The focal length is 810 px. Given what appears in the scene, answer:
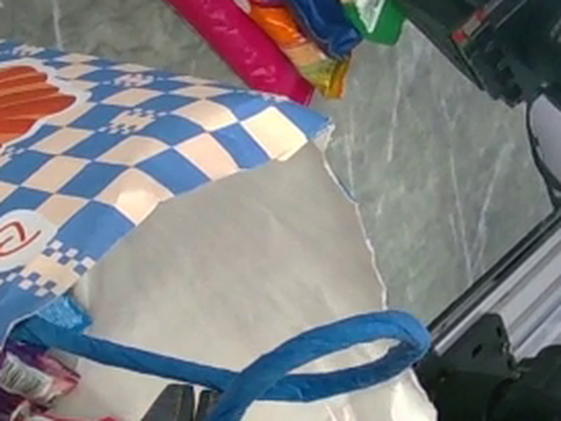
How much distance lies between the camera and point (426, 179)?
0.68 m

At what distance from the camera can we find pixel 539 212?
786mm

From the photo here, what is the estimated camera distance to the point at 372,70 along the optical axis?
2.107 feet

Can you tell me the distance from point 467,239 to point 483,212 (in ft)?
0.11

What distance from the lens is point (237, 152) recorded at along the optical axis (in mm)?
211

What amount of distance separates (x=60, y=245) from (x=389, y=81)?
19.84 inches

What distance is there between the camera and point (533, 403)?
55.8 cm

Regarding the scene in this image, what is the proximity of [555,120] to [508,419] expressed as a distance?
0.34 metres

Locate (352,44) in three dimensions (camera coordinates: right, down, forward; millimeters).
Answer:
(44, -101, 517)

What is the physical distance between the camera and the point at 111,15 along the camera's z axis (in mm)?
497

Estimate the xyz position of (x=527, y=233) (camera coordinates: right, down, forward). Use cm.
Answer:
(23.0, 2.3, 76.9)

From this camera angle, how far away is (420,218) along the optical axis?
26.39 inches

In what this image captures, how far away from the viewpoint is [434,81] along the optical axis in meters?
0.69

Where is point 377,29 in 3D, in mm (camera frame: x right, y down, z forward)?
(59, -110, 519)

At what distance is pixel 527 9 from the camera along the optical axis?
444 mm
